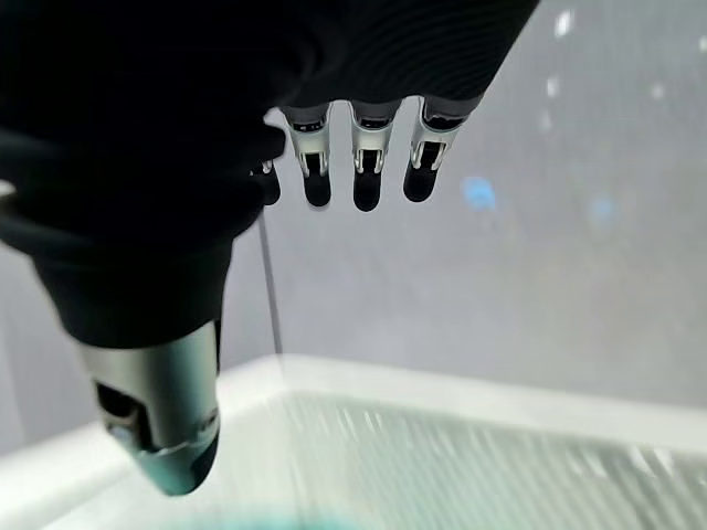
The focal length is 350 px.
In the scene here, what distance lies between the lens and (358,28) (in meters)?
0.062

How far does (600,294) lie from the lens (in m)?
0.399

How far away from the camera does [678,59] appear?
1.140ft

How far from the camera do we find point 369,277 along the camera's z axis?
53.0cm

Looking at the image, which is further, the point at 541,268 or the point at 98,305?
the point at 541,268

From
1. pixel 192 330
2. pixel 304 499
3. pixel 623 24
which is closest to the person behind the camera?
pixel 192 330

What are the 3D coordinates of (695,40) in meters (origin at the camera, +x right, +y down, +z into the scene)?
(0.361, -0.242, 0.338)

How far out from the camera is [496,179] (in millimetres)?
441

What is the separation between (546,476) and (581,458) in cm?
2.6

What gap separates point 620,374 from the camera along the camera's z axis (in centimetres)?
39.2

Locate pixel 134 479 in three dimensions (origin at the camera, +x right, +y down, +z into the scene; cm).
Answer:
(-11.5, 11.3, 19.9)

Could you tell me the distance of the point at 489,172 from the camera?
0.444m

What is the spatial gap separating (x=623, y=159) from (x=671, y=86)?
80 mm

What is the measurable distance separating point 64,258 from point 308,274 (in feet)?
1.702

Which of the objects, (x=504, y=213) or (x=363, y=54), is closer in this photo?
(x=363, y=54)

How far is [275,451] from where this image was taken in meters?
0.265

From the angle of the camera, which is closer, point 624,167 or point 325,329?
point 624,167

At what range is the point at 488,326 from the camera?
17.87 inches

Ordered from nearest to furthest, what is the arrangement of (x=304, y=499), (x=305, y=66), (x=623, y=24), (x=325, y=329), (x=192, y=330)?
(x=305, y=66)
(x=192, y=330)
(x=304, y=499)
(x=623, y=24)
(x=325, y=329)

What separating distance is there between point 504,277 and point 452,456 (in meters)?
0.263

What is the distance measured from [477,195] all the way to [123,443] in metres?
0.458

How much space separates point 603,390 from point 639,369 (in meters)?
0.042

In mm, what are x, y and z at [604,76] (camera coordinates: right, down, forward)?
(295, -225, 382)
